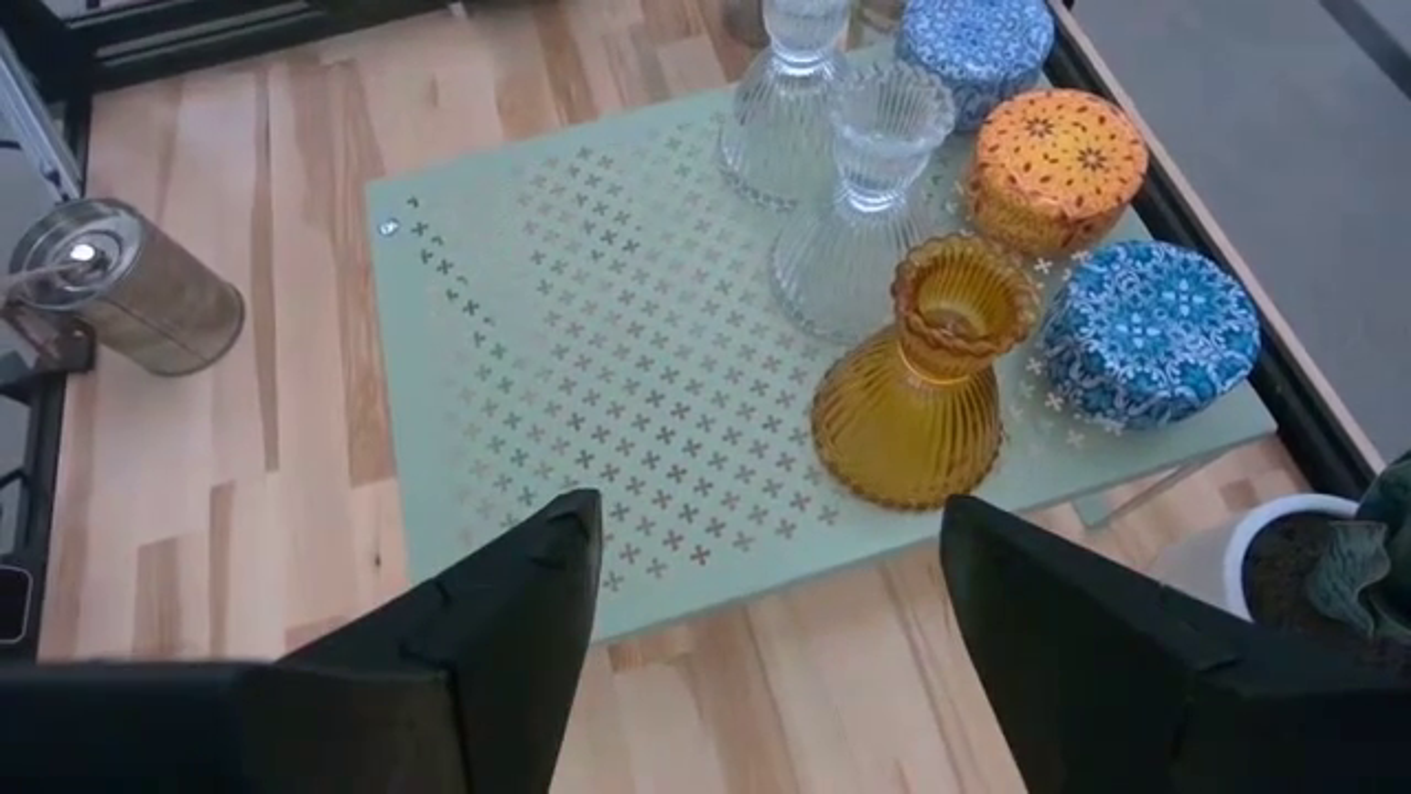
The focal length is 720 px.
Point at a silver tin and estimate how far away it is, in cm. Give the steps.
Location: (164, 309)
Edge pixels: (100, 341), (160, 231)
Size in pixels = sqrt((160 - 100)^2 + (341 - 231)^2) = 125 px
Real size ≈ 7.3 cm
Distance = focal length * real size / size in pixels = 720 * 7.3 / 125 = 42.0 cm
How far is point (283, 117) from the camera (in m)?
0.556
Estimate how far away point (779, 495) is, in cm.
25.8
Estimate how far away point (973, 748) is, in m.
0.351
